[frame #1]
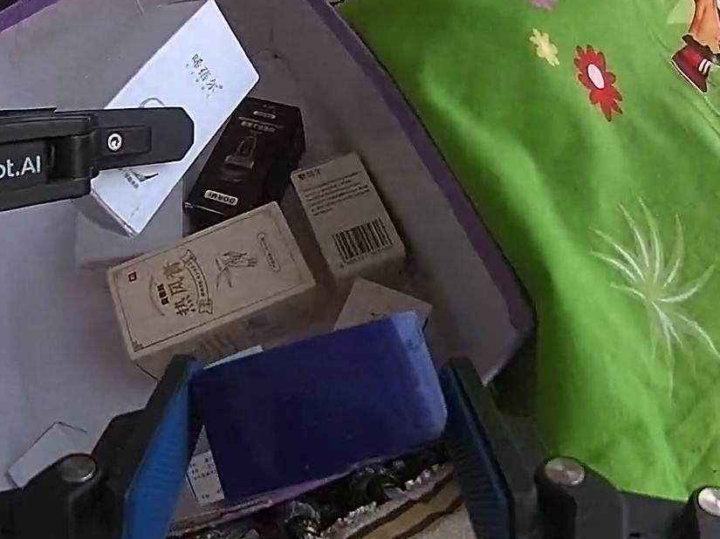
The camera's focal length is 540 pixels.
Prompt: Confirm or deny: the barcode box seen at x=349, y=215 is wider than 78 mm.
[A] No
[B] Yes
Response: A

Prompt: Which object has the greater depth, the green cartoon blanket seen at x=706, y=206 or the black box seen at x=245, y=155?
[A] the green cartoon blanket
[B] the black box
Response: B

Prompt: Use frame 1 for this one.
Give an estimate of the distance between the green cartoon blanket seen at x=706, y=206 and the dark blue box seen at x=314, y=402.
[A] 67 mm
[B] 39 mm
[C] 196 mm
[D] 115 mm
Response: C

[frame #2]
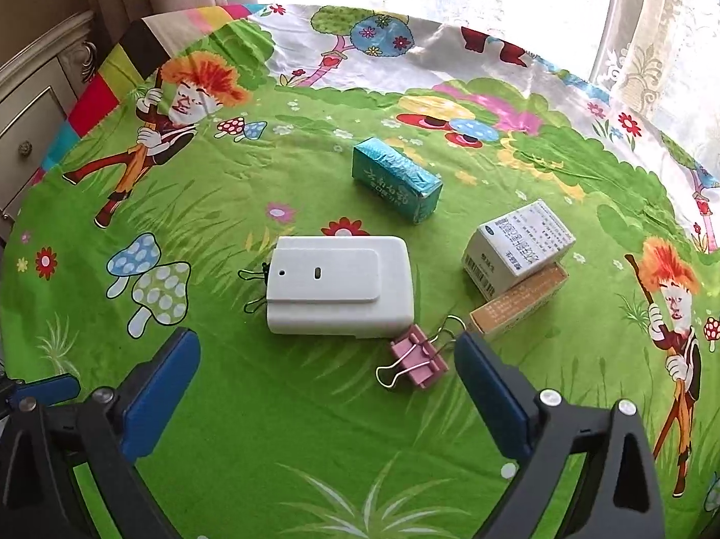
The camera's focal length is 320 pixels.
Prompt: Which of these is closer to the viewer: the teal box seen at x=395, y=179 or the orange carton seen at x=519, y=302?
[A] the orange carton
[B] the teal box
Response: A

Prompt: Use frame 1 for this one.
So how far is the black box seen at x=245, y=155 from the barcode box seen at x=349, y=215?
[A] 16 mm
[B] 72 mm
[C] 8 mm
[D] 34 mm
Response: B

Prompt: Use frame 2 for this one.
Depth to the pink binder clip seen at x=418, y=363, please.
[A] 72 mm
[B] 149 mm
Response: B

